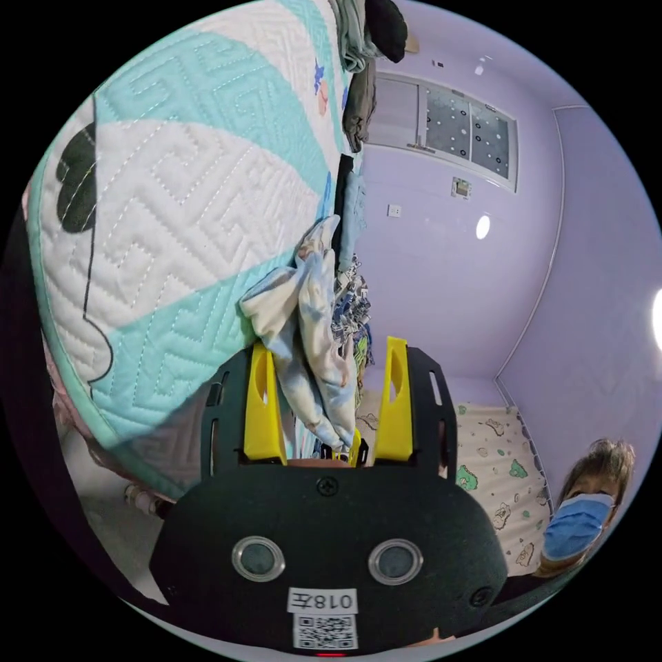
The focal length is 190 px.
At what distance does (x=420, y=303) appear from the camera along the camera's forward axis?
184.6 cm

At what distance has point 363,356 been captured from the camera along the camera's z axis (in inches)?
70.02

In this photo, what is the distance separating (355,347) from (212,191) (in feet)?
5.470

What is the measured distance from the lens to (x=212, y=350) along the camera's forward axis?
0.378 ft

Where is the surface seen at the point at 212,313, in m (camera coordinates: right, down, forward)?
(-0.077, -0.014, 0.108)

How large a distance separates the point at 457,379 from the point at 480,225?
1.832m

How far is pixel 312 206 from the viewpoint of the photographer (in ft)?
0.961

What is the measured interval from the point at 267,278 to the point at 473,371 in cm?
283.0

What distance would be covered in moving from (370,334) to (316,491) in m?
2.093

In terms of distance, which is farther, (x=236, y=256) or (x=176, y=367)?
(x=236, y=256)

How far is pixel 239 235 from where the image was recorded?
0.363 feet

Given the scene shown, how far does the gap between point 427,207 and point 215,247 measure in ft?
6.268

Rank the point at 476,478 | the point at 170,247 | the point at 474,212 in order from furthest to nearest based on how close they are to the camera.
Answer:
the point at 474,212 → the point at 476,478 → the point at 170,247

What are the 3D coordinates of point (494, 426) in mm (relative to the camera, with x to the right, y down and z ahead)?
(1681, 949, 1480)

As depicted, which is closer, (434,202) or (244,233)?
(244,233)

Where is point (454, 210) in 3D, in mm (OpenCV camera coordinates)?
(1100, -1138, 1340)

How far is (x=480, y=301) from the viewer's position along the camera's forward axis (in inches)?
67.67

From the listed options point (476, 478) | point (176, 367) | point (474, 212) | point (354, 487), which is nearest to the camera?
point (354, 487)

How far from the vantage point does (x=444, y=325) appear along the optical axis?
1.924m

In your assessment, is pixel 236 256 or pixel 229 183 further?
pixel 236 256

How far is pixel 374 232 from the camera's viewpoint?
5.181 ft

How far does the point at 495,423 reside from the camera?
4.951ft

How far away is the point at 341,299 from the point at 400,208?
130.8cm
